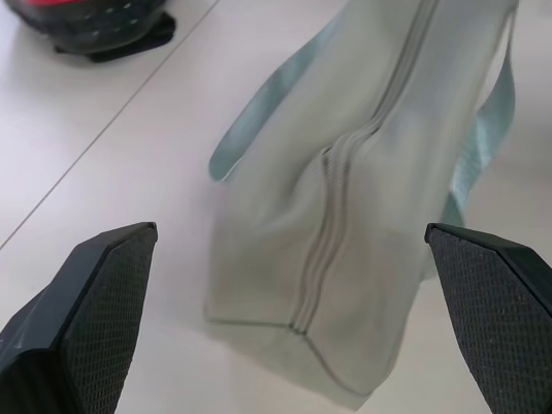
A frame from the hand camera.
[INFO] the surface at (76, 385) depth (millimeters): 60
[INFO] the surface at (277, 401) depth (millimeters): 223
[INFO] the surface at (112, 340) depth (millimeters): 72
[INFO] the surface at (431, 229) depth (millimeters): 107
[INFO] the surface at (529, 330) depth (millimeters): 68
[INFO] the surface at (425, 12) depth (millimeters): 178
